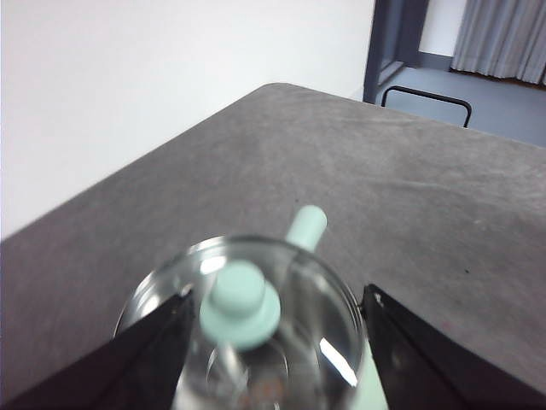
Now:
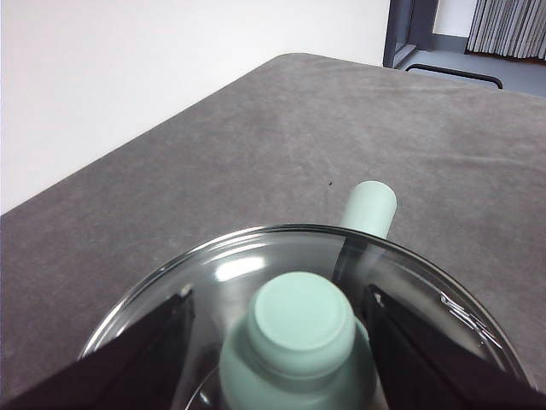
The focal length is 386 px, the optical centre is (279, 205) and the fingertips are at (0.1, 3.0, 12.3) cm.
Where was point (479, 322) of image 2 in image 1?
[352, 305]
